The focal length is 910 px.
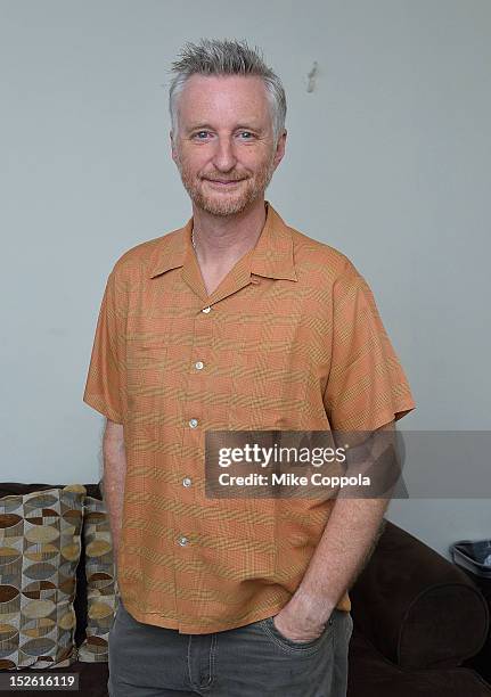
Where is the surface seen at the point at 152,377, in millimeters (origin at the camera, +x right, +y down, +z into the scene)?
(-163, 51, 1581)

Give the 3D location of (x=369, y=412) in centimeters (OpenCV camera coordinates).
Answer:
(21, 11, 153)

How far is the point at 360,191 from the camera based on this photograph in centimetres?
299

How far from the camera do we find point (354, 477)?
5.09 ft

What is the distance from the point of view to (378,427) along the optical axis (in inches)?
60.2

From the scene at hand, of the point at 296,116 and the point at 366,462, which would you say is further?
the point at 296,116

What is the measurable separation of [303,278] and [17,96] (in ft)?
5.41

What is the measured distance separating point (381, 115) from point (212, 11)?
2.09 ft

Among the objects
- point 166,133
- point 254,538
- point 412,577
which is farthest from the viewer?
point 166,133

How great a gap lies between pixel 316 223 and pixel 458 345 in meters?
0.66

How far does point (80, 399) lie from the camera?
2943 millimetres

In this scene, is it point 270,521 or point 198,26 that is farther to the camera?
point 198,26

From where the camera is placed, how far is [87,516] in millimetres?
2711

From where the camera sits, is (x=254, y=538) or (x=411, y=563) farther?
(x=411, y=563)

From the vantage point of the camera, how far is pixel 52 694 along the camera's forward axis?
2314 millimetres

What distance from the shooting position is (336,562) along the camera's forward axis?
5.01 feet

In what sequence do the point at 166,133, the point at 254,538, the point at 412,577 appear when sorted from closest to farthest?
the point at 254,538 → the point at 412,577 → the point at 166,133

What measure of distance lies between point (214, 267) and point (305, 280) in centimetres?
18

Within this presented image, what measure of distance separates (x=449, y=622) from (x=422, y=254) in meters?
1.23

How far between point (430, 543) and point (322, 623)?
1.79 meters

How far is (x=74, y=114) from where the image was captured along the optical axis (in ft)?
9.36

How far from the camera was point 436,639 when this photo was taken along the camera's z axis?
7.80 feet

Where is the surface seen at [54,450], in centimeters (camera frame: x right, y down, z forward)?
(-62, 33, 295)
